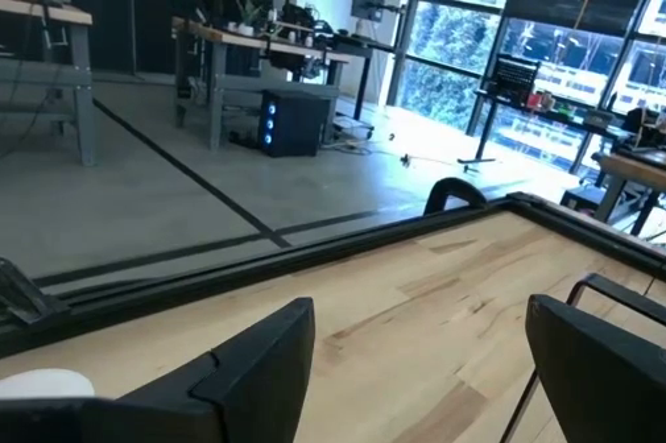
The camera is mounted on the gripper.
Quick one: fingertip distance to the larger white cap at (44, 383)?
7.4 inches.

